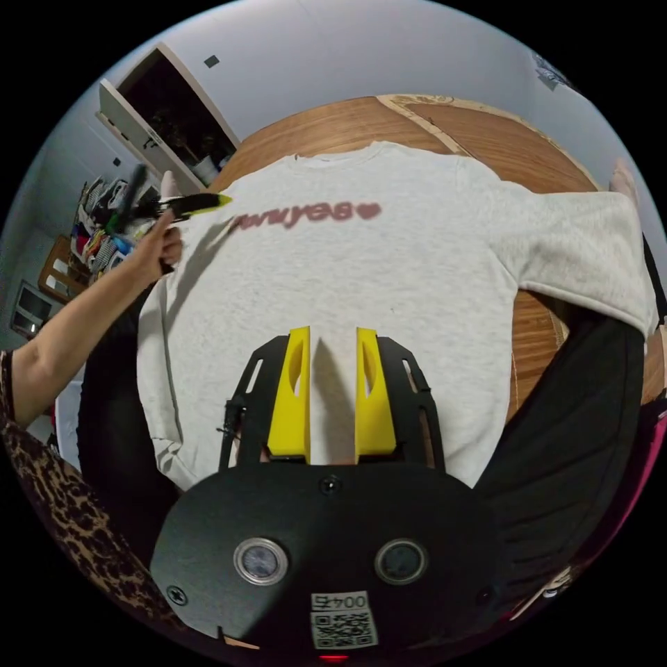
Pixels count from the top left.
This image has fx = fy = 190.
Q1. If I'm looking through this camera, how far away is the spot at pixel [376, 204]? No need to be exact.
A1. 0.24 m

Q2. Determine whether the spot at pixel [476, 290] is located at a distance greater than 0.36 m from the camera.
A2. no

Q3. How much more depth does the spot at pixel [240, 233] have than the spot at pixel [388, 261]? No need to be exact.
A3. 0.10 m

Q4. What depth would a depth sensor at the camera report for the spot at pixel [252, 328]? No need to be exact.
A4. 0.24 m

